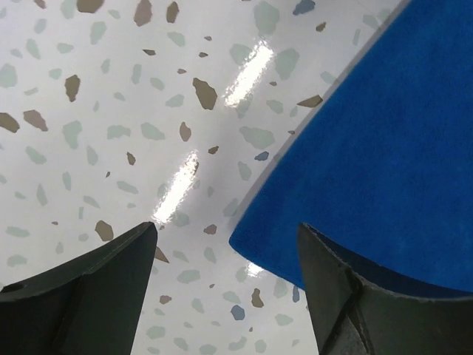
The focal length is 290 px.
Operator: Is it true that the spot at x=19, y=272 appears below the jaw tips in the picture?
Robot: yes
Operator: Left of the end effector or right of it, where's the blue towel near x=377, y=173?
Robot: right
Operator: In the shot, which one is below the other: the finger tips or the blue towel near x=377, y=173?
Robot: the finger tips
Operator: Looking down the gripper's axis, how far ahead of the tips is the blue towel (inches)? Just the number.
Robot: 2.7
